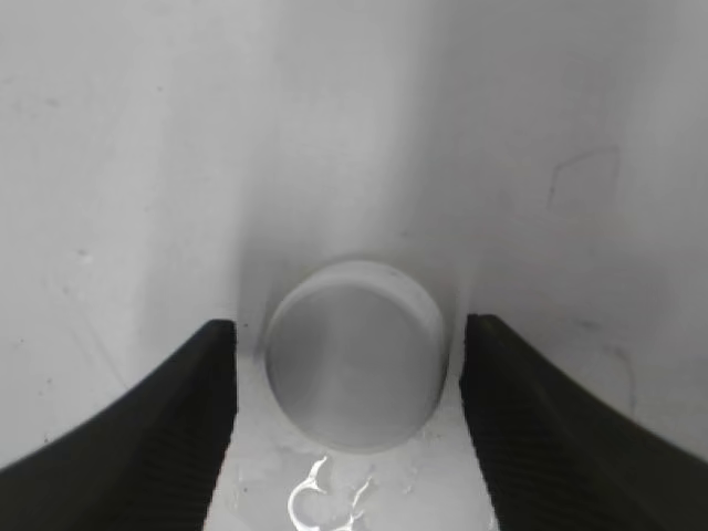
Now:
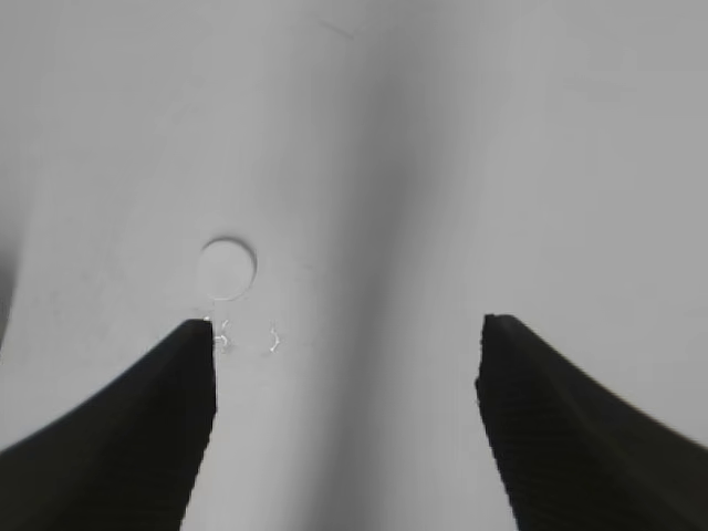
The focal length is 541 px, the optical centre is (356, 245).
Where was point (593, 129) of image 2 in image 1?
out of view
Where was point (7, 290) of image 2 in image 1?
out of view
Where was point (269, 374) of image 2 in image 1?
out of view
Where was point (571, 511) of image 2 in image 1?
on the gripper
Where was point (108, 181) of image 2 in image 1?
[20, 104]
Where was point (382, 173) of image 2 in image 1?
out of view
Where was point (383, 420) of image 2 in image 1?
out of view
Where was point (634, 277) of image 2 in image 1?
out of view
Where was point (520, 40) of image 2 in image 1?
out of view
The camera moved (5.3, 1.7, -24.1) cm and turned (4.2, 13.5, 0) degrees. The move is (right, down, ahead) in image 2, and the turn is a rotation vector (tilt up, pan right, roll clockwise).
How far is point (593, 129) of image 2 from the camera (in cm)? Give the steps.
Same point in image 1: out of view, so can't triangulate
Depth ≈ 37.3 cm
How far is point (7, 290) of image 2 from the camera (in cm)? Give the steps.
Same point in image 1: out of view, so can't triangulate
Depth ≈ 34.6 cm
